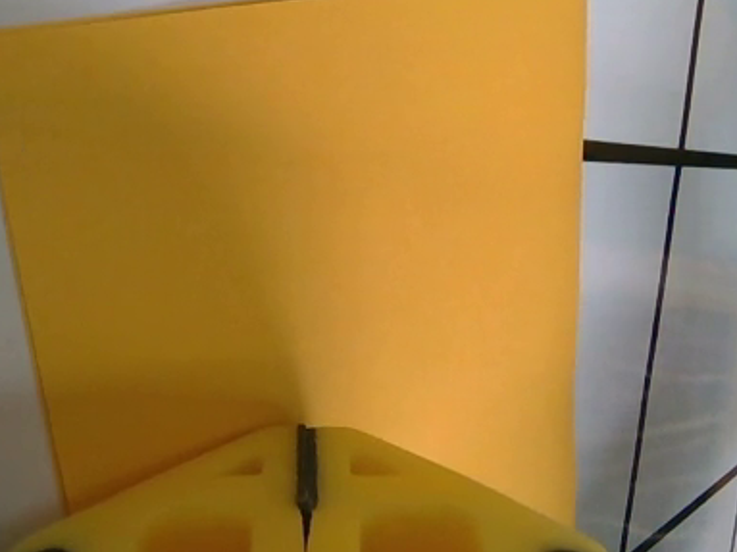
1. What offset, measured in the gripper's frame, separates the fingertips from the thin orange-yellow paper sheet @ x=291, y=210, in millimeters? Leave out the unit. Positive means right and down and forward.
-2, -29, 11
